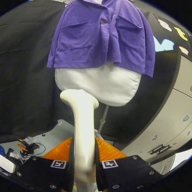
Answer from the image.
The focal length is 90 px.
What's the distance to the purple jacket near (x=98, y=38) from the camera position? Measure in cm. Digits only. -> 21.7
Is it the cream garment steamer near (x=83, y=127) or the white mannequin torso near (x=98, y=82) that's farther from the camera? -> white mannequin torso
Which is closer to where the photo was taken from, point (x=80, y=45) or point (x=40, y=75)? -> point (x=80, y=45)
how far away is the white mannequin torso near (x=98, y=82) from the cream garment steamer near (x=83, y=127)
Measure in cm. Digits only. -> 18.1
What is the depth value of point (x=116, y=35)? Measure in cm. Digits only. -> 20.2
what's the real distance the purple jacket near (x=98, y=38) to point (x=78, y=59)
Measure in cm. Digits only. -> 10.0
